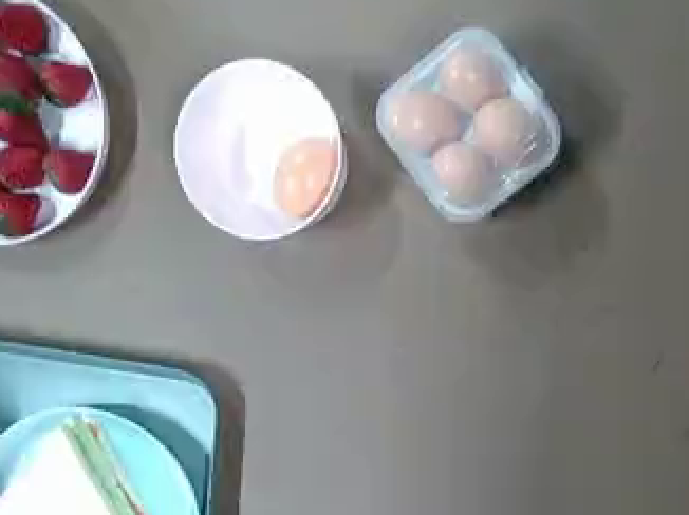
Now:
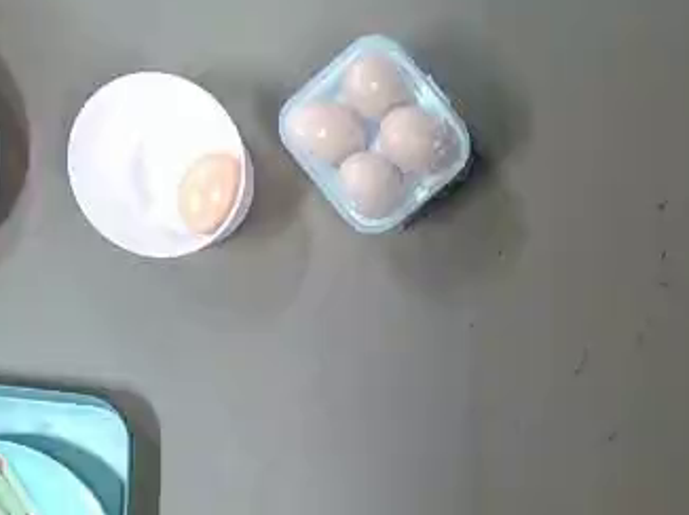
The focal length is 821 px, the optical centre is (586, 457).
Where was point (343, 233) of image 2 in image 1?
[433, 221]
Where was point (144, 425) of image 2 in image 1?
[231, 401]
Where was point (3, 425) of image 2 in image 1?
[101, 395]
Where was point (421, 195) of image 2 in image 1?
[510, 186]
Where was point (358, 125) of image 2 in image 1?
[452, 116]
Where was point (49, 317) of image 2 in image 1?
[148, 293]
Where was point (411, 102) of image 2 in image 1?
[505, 94]
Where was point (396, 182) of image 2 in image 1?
[486, 173]
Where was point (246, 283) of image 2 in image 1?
[335, 268]
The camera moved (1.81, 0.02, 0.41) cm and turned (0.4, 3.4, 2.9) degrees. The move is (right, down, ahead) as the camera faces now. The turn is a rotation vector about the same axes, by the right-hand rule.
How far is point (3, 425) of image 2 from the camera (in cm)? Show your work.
In image 1: (101, 395)
Lens distortion: too large to triangulate
Depth by eye ~ 60.8 cm
